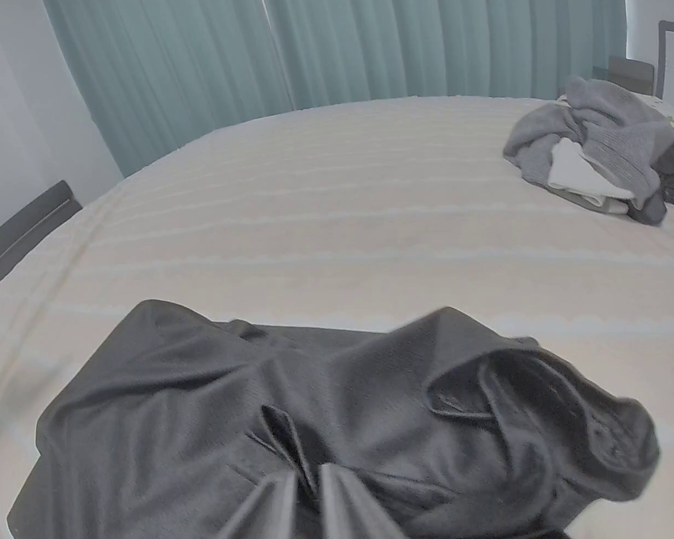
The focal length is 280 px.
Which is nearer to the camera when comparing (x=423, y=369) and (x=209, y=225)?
(x=423, y=369)

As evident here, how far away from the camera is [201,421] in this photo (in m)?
0.130

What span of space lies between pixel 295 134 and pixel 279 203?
468 millimetres

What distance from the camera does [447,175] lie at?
357 millimetres

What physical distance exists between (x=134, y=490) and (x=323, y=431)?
11.7 centimetres

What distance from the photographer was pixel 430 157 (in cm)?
41.9

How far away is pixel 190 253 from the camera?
0.300m

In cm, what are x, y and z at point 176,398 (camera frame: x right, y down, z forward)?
(-9.5, 7.4, 14.0)

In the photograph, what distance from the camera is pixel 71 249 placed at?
1.431 ft

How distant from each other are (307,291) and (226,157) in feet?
2.053

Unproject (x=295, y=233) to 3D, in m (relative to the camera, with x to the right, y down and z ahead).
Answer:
(-0.041, -0.037, 0.289)

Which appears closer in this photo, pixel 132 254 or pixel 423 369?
pixel 423 369

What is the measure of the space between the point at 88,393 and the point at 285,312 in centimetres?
15.7

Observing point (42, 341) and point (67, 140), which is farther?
point (67, 140)

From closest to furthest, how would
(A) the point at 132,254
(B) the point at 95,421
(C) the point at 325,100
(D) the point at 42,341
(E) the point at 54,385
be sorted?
(B) the point at 95,421
(E) the point at 54,385
(D) the point at 42,341
(A) the point at 132,254
(C) the point at 325,100

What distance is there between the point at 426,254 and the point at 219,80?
1.819m

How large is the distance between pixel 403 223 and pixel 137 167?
251.2cm

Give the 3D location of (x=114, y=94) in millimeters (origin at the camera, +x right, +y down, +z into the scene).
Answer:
(-1532, -1351, 1553)

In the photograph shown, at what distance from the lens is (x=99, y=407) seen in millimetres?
137

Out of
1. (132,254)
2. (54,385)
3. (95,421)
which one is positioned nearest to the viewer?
(95,421)

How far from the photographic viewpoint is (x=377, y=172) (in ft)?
1.291

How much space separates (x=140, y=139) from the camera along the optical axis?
1.792 meters

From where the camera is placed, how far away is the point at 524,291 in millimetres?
184
